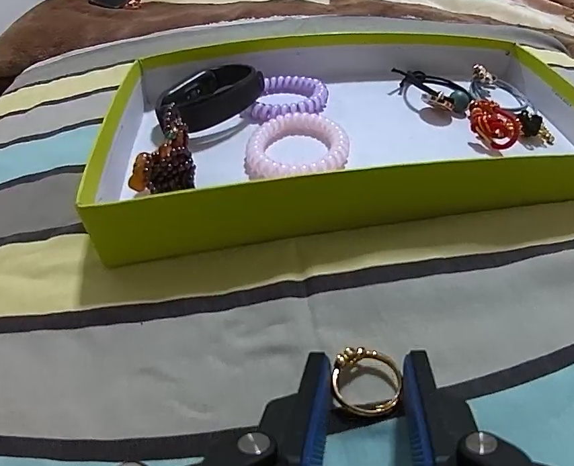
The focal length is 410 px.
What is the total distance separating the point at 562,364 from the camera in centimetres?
12.0

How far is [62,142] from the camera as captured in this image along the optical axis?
239 millimetres

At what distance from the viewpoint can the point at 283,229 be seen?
0.536ft

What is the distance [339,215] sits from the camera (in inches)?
6.38

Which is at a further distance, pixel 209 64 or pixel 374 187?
pixel 209 64

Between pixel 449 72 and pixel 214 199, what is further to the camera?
pixel 449 72

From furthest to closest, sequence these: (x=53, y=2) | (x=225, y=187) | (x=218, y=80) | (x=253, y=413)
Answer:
(x=53, y=2) → (x=218, y=80) → (x=225, y=187) → (x=253, y=413)

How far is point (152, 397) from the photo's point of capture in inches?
4.96

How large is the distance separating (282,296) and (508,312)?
0.282 feet

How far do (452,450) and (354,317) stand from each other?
7.2cm

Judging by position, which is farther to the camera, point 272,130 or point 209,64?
point 209,64

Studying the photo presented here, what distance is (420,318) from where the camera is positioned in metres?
0.139

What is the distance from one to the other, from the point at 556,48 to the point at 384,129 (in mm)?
319

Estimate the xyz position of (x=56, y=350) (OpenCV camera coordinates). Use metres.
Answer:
(-0.092, 0.043, 0.139)

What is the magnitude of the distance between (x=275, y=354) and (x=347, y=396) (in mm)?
28

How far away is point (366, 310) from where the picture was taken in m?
0.143

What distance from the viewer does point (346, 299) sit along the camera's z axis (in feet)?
0.480

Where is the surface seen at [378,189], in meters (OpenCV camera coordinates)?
(0.034, -0.017, 0.155)

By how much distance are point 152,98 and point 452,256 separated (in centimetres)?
21.1

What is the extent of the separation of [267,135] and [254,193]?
0.073 metres

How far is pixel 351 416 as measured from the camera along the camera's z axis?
11.7 centimetres

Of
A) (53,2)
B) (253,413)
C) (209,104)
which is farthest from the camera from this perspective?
(53,2)

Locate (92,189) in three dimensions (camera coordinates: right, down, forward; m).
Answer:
(-0.082, -0.019, 0.159)
